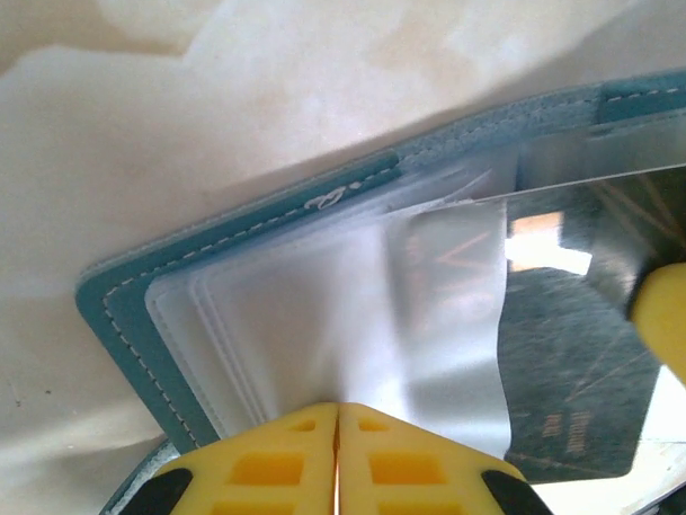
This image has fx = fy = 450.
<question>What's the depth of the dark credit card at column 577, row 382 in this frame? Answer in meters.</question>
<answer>0.12 meters</answer>
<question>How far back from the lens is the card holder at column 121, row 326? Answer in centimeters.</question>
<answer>7 centimeters</answer>
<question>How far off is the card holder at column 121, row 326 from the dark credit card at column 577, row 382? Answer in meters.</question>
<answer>0.11 meters</answer>
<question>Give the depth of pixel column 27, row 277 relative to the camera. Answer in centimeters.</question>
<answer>6 centimeters</answer>
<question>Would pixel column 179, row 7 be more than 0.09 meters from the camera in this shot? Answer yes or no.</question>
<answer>no</answer>
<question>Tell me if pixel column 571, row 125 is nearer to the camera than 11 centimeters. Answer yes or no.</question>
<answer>yes</answer>
